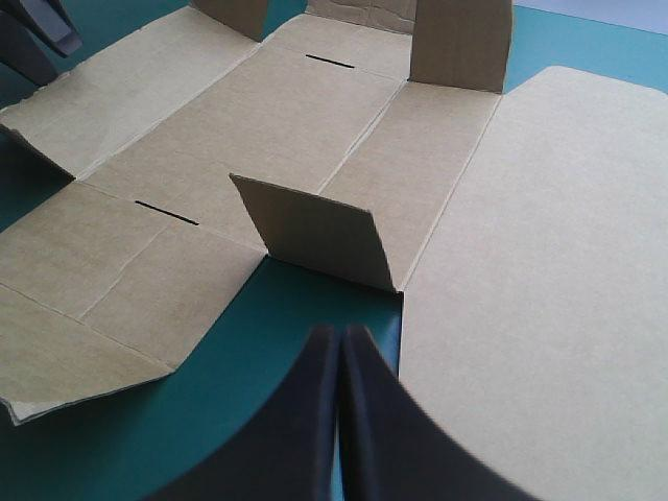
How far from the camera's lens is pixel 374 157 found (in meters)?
0.45

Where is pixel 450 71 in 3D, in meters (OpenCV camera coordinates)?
(0.120, -0.158, 0.527)

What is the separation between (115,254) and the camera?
0.36 meters

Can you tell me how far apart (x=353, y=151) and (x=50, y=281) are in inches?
9.96

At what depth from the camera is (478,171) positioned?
0.44 m

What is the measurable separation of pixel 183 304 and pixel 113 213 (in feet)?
0.34

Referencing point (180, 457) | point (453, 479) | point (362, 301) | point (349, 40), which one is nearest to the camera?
point (453, 479)

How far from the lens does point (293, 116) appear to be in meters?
0.49

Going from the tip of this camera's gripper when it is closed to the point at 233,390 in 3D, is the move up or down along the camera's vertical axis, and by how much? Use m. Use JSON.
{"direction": "down", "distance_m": 0.060}

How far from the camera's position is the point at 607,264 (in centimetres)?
36.8

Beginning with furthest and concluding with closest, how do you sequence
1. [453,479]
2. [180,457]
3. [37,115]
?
[37,115] → [180,457] → [453,479]

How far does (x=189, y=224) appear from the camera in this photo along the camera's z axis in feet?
1.25

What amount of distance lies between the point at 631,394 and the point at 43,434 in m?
0.32

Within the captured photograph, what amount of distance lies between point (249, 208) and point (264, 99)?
21.4 cm

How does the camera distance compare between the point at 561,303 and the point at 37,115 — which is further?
the point at 37,115

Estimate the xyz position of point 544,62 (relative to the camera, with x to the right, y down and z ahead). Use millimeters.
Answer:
(237, -184, 582)

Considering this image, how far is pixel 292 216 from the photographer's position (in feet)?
1.03

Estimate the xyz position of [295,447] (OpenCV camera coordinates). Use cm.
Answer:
(-0.5, 3.0, 7.1)

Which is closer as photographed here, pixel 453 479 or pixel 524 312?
pixel 453 479

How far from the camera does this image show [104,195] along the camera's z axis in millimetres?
398

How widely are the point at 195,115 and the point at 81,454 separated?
31.0cm

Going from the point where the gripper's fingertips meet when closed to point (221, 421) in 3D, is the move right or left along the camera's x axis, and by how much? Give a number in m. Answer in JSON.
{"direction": "left", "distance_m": 0.061}

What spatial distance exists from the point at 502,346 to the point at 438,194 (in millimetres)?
141

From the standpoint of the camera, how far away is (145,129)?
46.1cm

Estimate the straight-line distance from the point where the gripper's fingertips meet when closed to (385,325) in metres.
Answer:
0.21

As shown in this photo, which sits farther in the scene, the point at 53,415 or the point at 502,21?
the point at 502,21

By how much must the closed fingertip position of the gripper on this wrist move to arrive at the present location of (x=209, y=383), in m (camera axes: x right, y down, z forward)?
(-0.071, 0.057, 0.171)
